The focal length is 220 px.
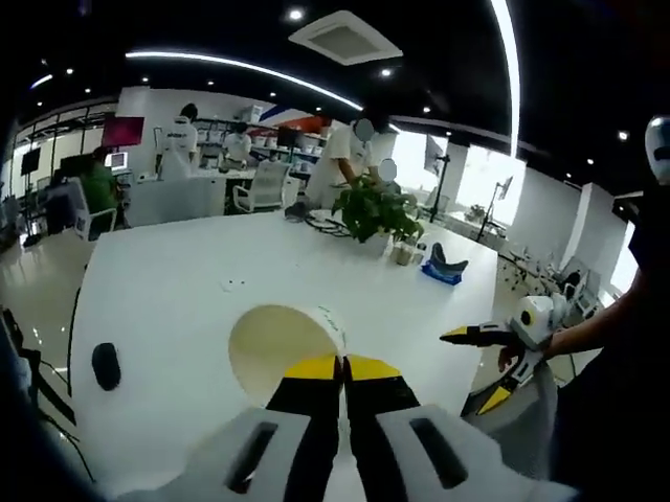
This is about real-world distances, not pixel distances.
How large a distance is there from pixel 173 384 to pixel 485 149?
653.0 cm

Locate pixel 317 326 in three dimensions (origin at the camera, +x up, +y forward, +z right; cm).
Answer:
(-3.8, 10.6, -1.1)

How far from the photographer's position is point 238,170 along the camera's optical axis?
3138 mm

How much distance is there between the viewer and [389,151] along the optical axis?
582.7 cm

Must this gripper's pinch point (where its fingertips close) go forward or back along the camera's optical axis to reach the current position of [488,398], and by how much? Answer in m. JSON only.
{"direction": "forward", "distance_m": 0.062}

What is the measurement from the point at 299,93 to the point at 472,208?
4923 mm

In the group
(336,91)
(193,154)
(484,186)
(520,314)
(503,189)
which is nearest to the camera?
(520,314)

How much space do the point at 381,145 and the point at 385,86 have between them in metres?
2.473

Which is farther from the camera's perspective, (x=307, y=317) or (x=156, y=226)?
(x=156, y=226)

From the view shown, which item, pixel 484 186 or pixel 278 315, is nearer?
pixel 278 315

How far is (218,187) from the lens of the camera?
242.9cm

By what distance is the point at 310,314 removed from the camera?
111 mm

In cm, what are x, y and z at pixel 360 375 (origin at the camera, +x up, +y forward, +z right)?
(-5.3, 8.3, 0.9)

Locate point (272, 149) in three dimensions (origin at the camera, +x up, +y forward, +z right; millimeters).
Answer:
(2481, 4839, -1636)

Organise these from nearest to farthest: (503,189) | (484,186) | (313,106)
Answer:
(503,189), (484,186), (313,106)

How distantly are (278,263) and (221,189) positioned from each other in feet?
7.749

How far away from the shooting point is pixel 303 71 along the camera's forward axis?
3276 mm

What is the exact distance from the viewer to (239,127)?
10.900ft

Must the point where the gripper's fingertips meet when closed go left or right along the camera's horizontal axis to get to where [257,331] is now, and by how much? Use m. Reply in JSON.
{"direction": "left", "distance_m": 0.044}

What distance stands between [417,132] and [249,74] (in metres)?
4.602

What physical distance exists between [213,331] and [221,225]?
2.149 feet

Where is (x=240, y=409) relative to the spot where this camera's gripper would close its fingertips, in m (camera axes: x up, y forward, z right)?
(-0.190, 0.122, -0.148)

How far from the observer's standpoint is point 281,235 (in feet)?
3.069

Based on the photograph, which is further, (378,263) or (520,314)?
(378,263)

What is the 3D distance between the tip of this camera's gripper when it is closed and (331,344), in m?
0.021

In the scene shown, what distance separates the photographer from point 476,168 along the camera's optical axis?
4.667 metres

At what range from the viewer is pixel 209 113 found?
370.2 centimetres
